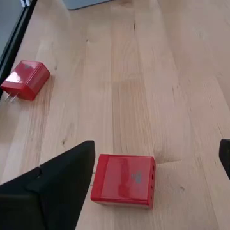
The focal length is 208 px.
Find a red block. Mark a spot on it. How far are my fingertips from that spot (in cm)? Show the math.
Where the fingertips would meet: at (160, 149), depth ≈ 10.9 cm
Red block: at (122, 180), depth ≈ 19.2 cm
Ahead = object depth − fingertip depth = 19.2 − 10.9 = 8.3 cm
Right of the fingertips ≈ -2.7 cm
Down from the fingertips ≈ 4.3 cm
Total distance = √(ahead² + right² + down²) = √(8.3² + (-2.7)² + 4.3²) = 9.7 cm
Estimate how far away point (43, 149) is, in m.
0.261
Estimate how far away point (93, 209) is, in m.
0.210
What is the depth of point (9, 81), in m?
0.306
